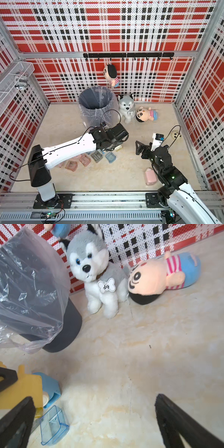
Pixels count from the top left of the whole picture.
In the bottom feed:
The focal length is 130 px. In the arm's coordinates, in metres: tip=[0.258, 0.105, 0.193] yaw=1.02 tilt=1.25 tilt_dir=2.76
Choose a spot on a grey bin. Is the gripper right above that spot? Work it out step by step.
Grey bin: pixel (14, 287)
Spot straight below the gripper: (144, 435)
Gap right in the picture ≈ -0.162 m
Gap up in the picture ≈ 0.218 m
Picture right, in the arm's axes = (cos(yaw), sin(yaw)) = (cos(1.02), sin(1.02)) = (0.523, 0.852)
Picture up, in the arm's axes = (-sin(yaw), cos(yaw)) = (-0.852, 0.523)
Move = gap right × picture right + gap up × picture up = -0.162 × (0.523, 0.852) + 0.218 × (-0.852, 0.523) = (-0.270, -0.024) m
New position = tip + move = (0.258, 0.105) + (-0.270, -0.024) = (-0.012, 0.081) m
Length of the move = √((-0.270)² + (-0.024)²) = 0.271 m
Lined up (within 0.02 m)? 0.271 ≥ 0.02, so no
